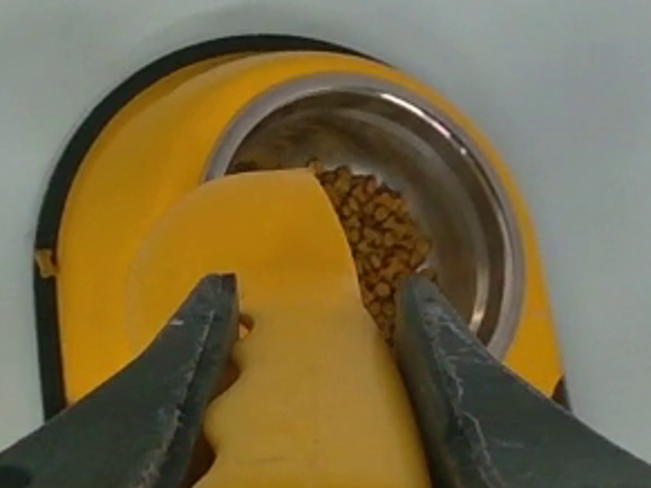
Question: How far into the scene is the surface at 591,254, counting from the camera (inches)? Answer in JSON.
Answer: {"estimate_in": 18.0}

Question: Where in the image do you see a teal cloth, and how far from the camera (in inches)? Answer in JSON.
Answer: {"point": null, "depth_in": null}

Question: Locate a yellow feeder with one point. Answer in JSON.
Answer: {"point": [110, 218]}

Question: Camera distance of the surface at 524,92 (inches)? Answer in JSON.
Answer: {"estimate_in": 18.5}

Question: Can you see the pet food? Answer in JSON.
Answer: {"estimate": true}

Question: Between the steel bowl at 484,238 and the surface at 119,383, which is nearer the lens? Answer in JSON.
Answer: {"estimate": "surface at 119,383"}

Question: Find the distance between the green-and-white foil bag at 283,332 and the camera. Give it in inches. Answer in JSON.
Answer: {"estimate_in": null}

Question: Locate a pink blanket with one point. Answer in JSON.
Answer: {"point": null}

